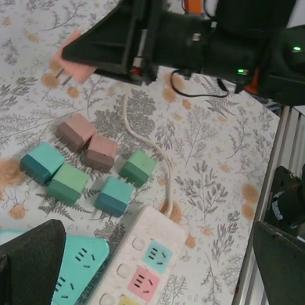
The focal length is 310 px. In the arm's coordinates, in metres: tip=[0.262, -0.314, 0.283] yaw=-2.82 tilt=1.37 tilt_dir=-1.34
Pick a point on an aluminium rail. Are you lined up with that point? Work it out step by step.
Aluminium rail: at (252, 297)
Spot straight below the gripper: (76, 295)
Gap right in the image ≈ 0.280 m
Gap up in the image ≈ 0.019 m
Image right, in the arm's axes = (cos(yaw), sin(yaw)) = (cos(-2.82), sin(-2.82)) = (-0.949, -0.316)
Image up, in the arm's axes = (-sin(yaw), cos(yaw)) = (0.316, -0.949)
Move = gap right × image right + gap up × image up = 0.280 × (-0.949, -0.316) + 0.019 × (0.316, -0.949) = (-0.260, -0.107) m
Target = tip + move = (0.262, -0.314) + (-0.260, -0.107) = (0.002, -0.421) m
Length of the move = √((-0.260)² + (-0.107)²) = 0.281 m
Lined up (within 0.02 m)? 0.281 ≥ 0.02, so no
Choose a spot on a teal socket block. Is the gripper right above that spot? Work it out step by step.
Teal socket block: at (76, 270)
Spot straight below the gripper: (76, 295)
Gap right in the image ≈ -0.004 m
Gap up in the image ≈ 0.029 m
Image right, in the arm's axes = (cos(yaw), sin(yaw)) = (cos(-2.82), sin(-2.82)) = (-0.949, -0.316)
Image up, in the arm's axes = (-sin(yaw), cos(yaw)) = (0.316, -0.949)
Move = gap right × image right + gap up × image up = -0.004 × (-0.949, -0.316) + 0.029 × (0.316, -0.949) = (0.013, -0.026) m
Target = tip + move = (0.262, -0.314) + (0.013, -0.026) = (0.275, -0.340) m
Length of the move = √(0.013² + (-0.026)²) = 0.029 m
Lined up (within 0.02 m)? 0.029 ≥ 0.02, so no
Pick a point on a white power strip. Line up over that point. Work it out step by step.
White power strip: at (135, 290)
Spot straight below the gripper: (76, 295)
Gap right in the image ≈ 0.072 m
Gap up in the image ≈ 0.012 m
Image right, in the arm's axes = (cos(yaw), sin(yaw)) = (cos(-2.82), sin(-2.82)) = (-0.949, -0.316)
Image up, in the arm's axes = (-sin(yaw), cos(yaw)) = (0.316, -0.949)
Move = gap right × image right + gap up × image up = 0.072 × (-0.949, -0.316) + 0.012 × (0.316, -0.949) = (-0.065, -0.034) m
Target = tip + move = (0.262, -0.314) + (-0.065, -0.034) = (0.197, -0.348) m
Length of the move = √((-0.065)² + (-0.034)²) = 0.073 m
Lined up to begin with (within 0.02 m)? 0.073 ≥ 0.02, so no
